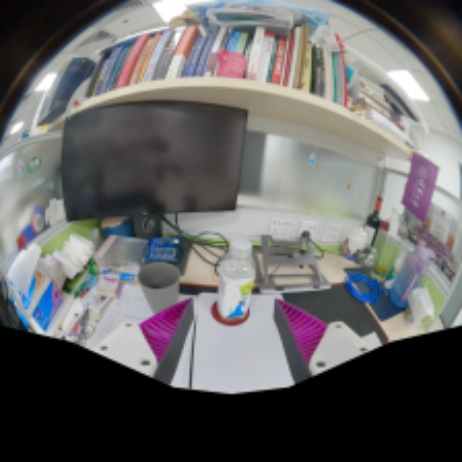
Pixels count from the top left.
the white sheet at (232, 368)/the metal rack farther from lens: metal rack
the dark cup/the black monitor farther from lens: black monitor
the small white bottle - width (cm): 6.3
